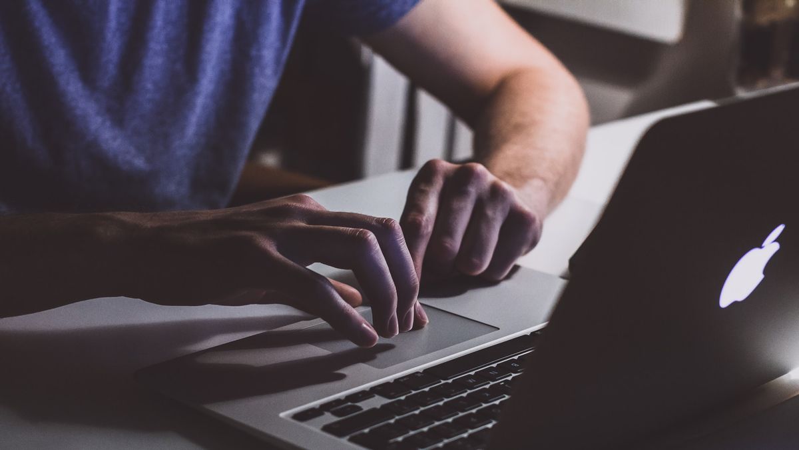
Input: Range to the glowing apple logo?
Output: 65.9 cm
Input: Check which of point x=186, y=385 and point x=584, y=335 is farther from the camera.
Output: Point x=186, y=385
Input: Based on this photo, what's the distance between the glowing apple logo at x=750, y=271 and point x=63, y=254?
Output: 37.5 cm
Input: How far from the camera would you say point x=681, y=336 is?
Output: 62.8 cm
